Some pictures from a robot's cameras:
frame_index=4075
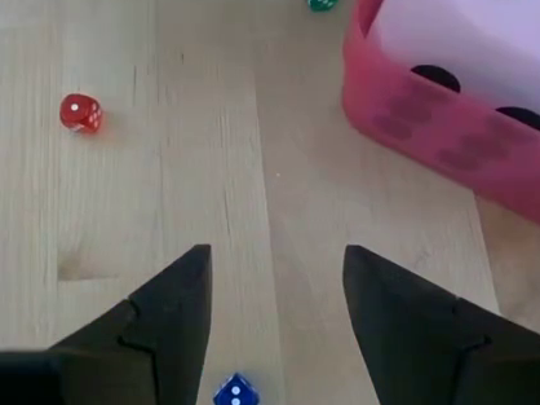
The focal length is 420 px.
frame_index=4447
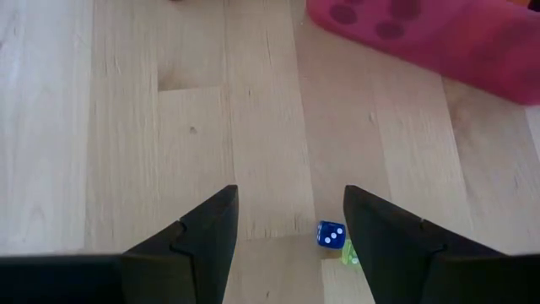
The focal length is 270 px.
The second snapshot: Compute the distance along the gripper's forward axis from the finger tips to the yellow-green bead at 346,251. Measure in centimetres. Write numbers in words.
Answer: three centimetres
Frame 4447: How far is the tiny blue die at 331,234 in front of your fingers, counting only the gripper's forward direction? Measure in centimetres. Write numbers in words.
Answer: three centimetres
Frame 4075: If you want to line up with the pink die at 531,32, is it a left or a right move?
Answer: right
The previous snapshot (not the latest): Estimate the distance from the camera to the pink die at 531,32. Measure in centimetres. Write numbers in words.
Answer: twelve centimetres
